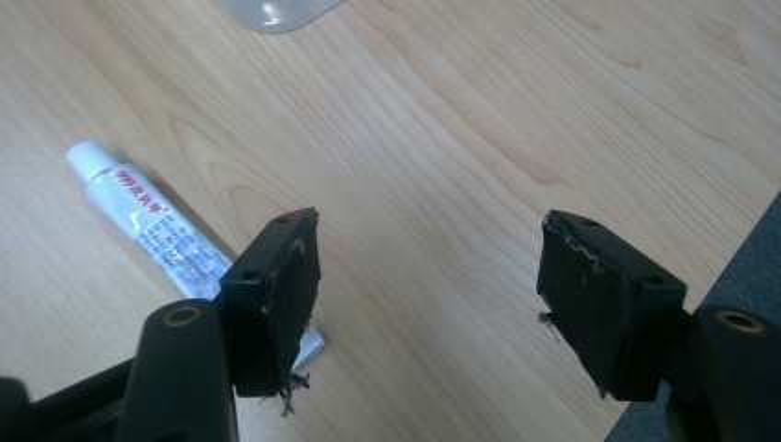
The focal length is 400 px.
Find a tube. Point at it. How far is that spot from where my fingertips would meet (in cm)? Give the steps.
Where the fingertips would meet: at (421, 244), depth ≈ 11.2 cm
Tube: at (151, 231), depth ≈ 15.7 cm
Forward = object depth − fingertip depth = 15.7 − 11.2 = 4.5 cm
Right of the fingertips ≈ -10.2 cm
Down from the fingertips ≈ -0.2 cm
Straight-line distance = √(forward² + right² + down²) = √(4.5² + (-10.2)² + (-0.2)²) = 11.2 cm
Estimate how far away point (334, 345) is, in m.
0.172
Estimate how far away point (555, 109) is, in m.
0.223
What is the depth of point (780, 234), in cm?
100.2
